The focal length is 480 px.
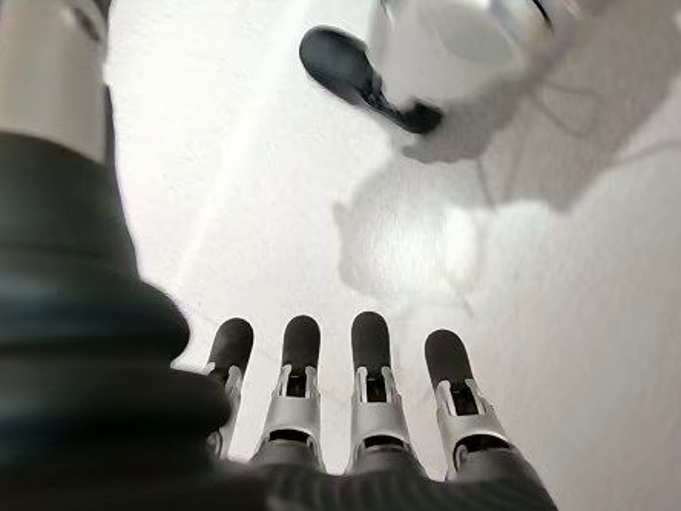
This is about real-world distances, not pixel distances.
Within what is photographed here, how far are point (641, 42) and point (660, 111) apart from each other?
0.079 metres

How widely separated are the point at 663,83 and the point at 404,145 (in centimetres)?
28.5

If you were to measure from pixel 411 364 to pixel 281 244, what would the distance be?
0.719 feet

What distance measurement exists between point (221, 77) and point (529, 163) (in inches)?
15.18

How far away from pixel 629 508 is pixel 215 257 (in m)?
0.571

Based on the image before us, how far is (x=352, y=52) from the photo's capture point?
0.534 meters

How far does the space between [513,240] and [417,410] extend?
237 mm

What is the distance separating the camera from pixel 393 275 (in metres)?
0.598

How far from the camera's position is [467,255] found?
59.0 cm

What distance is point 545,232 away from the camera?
1.905 ft

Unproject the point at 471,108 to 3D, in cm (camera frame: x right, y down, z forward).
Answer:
(15.3, -17.2, 56.6)

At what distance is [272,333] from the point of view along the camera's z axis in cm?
60.6

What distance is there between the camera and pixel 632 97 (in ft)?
1.818

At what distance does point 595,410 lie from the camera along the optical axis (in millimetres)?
594

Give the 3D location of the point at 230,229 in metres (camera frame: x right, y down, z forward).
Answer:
(-0.139, -0.032, 0.599)

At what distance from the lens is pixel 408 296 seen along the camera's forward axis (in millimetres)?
599

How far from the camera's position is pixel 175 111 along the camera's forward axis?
0.594 metres

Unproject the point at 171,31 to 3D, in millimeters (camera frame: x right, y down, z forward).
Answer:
(-211, -279, 586)
